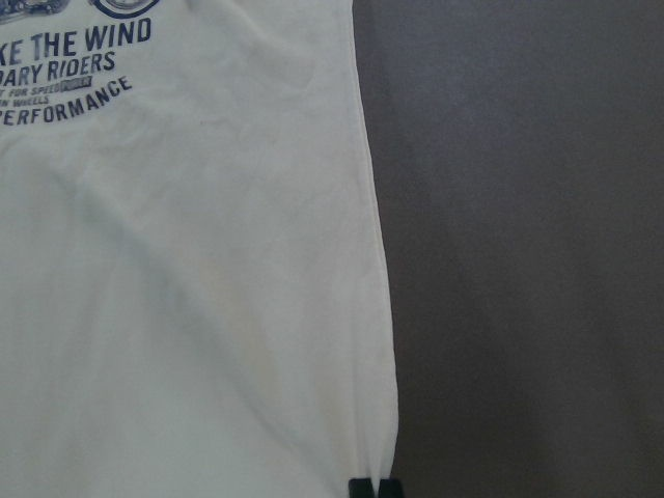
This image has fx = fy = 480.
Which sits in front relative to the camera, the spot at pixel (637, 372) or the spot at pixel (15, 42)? spot at pixel (637, 372)
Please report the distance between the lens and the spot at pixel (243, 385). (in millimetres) 211
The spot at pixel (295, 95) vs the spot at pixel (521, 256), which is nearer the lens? spot at pixel (521, 256)
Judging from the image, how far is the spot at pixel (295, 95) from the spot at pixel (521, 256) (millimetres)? 139
